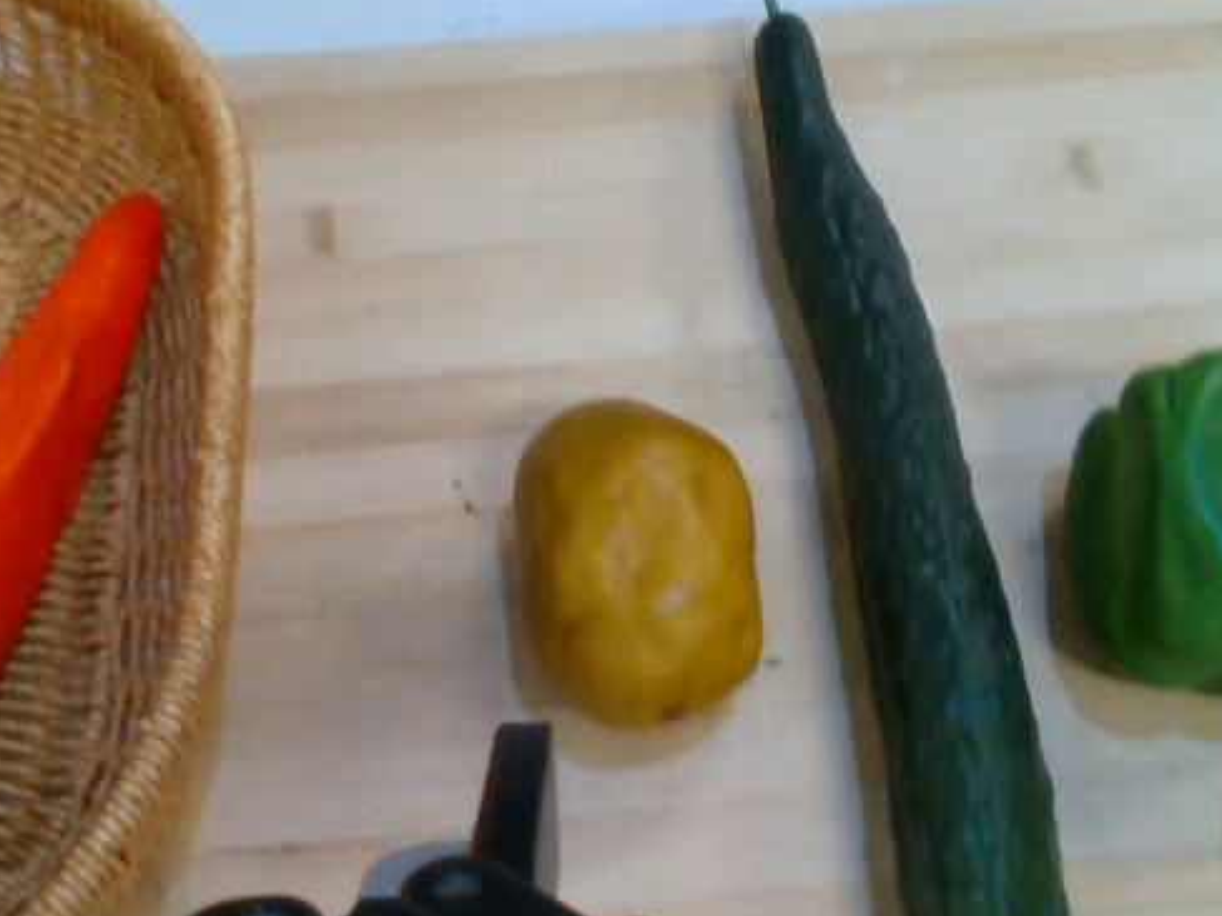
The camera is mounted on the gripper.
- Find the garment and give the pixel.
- No garment in view, so I can't say.
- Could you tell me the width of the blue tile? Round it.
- The camera can't see the blue tile from here.
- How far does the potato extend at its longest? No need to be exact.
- It's about 86 millimeters long.
